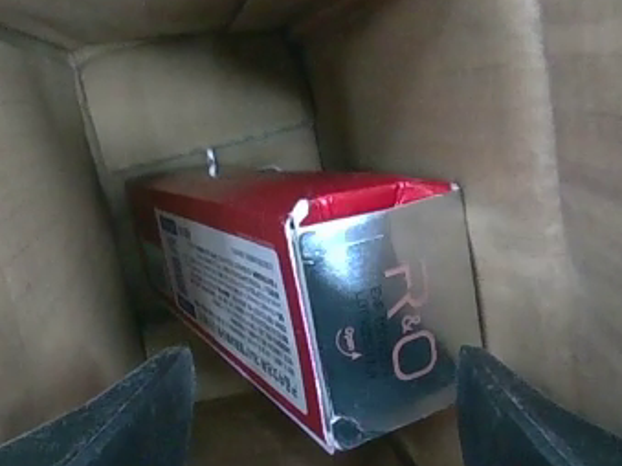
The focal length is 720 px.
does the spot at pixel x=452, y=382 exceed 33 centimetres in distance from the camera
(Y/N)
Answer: N
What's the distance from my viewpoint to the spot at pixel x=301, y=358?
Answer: 14.2 centimetres
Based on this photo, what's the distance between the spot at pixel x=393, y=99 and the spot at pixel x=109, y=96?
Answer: 15.2 centimetres
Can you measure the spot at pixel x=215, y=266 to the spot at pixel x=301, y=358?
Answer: 5.3 centimetres
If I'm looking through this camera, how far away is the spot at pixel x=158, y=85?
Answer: 30.1 centimetres
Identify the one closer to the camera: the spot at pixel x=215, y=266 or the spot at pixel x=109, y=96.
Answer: the spot at pixel x=215, y=266
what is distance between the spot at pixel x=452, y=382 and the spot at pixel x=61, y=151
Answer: 14.3 centimetres
